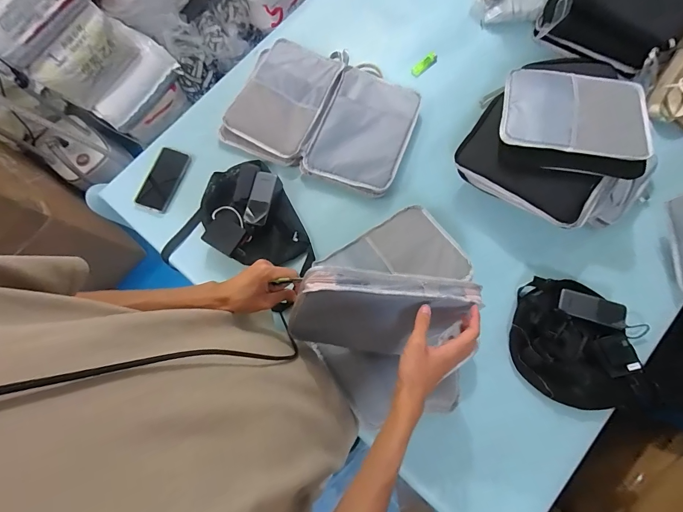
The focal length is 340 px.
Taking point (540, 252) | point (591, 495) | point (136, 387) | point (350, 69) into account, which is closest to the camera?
point (136, 387)

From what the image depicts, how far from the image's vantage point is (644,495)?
83.0 centimetres

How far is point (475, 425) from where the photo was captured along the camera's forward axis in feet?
2.395

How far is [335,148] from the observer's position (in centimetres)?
82.8

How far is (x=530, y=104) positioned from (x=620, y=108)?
0.577 feet

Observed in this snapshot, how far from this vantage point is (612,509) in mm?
873

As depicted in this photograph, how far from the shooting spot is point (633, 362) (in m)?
0.670

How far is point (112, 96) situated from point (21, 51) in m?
0.297

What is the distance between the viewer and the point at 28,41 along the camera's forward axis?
1094 millimetres

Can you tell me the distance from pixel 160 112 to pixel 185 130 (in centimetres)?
87.1

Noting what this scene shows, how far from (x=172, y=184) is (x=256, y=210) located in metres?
0.238

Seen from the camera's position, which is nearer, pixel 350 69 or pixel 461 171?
pixel 461 171

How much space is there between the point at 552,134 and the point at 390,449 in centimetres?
66.8

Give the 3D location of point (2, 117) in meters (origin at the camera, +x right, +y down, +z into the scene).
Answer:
(-1.251, -0.513, 1.316)

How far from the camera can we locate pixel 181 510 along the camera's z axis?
0.231 m

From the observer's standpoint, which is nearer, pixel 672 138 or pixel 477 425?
pixel 477 425

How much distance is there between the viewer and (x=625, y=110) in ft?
2.234

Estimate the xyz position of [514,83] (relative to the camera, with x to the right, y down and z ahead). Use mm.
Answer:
(381, -378, 740)

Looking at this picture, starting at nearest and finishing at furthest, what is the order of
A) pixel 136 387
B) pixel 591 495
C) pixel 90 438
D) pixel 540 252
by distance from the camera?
pixel 90 438 → pixel 136 387 → pixel 540 252 → pixel 591 495

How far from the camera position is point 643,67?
0.824 metres

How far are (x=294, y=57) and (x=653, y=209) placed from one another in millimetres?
1001

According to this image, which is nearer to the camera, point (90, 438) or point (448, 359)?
point (90, 438)

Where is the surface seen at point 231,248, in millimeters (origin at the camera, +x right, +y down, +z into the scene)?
(-248, -17, 782)
